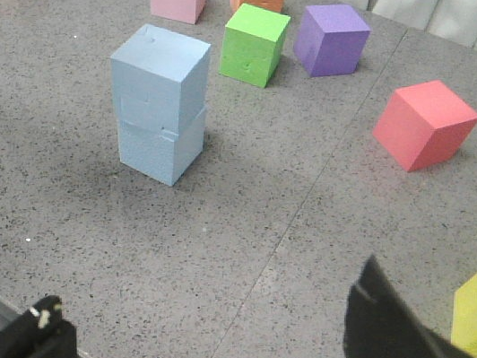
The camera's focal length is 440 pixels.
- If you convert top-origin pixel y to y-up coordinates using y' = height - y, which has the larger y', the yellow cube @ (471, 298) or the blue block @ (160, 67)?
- the blue block
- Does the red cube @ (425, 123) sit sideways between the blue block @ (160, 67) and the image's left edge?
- no
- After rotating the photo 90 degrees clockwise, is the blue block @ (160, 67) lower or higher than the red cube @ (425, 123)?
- higher
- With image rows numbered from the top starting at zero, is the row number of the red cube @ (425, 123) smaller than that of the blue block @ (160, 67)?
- no
